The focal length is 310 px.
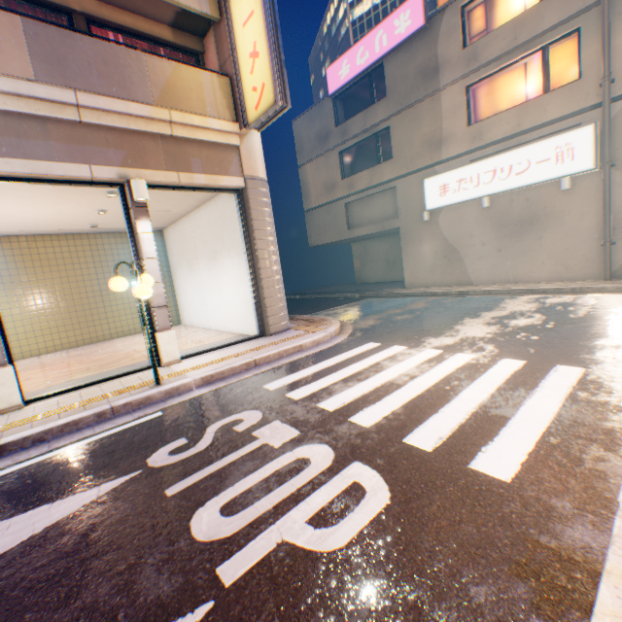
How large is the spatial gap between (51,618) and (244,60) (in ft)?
31.6

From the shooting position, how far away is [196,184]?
25.4 ft

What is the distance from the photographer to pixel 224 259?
10.2m

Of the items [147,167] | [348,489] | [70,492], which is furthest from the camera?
[147,167]

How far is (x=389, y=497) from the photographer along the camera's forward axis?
8.85 ft

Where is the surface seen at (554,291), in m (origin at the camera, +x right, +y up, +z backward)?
(8.37, 0.69, -10.70)

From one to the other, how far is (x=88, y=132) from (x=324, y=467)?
7682mm

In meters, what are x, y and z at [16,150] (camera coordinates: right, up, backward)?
(-5.36, 2.92, -5.65)

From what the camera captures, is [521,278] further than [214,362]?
Yes

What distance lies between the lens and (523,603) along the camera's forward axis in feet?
5.83

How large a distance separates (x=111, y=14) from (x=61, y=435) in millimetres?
9525

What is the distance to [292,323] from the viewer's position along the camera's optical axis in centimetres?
1092

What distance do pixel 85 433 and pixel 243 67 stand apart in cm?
841

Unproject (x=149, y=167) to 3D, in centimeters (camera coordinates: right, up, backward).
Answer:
(-367, 325, -705)

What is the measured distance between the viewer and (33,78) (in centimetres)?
563

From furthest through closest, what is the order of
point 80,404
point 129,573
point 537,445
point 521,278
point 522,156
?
point 521,278 → point 522,156 → point 80,404 → point 537,445 → point 129,573

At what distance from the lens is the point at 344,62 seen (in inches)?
667

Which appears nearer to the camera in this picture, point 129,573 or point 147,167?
point 129,573

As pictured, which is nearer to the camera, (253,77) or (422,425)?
(422,425)

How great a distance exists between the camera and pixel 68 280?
12.0 m

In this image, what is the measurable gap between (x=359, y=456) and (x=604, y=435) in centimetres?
243

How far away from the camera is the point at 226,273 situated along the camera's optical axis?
10320 mm

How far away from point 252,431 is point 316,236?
18814 mm
